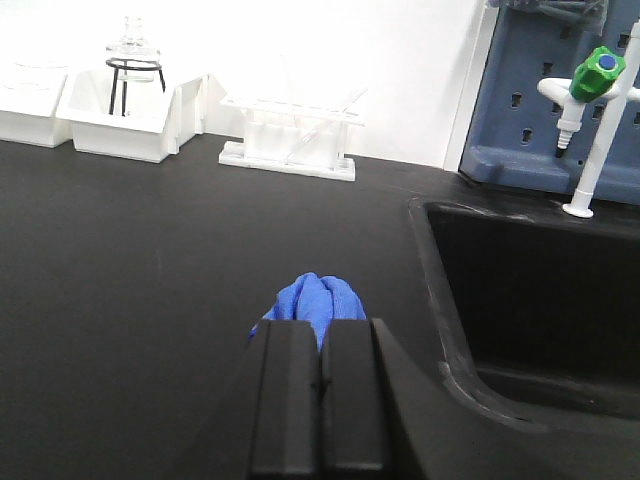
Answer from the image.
Query: What is the depth value of the spot at pixel (263, 205), in mm? Just the number.
Result: 665
Query: Where along the depth axis is the spot at pixel (173, 36), counting from the camera, in mm? Just the number.
Result: 874
Query: whats closer to the camera the spot at pixel (442, 306) or the spot at pixel (54, 128)
Result: spot at pixel (442, 306)
Query: Looking at this photo, what's the depth of the spot at pixel (147, 146), in mm? Just the number.
Result: 743
Query: Measure the straight-line distance from the spot at pixel (54, 128) to the spot at pixel (335, 142). Measure in mm. Just the number.
Result: 424
Query: What distance separates the spot at pixel (102, 268) from the camera, in mm? Just the number.
Result: 471
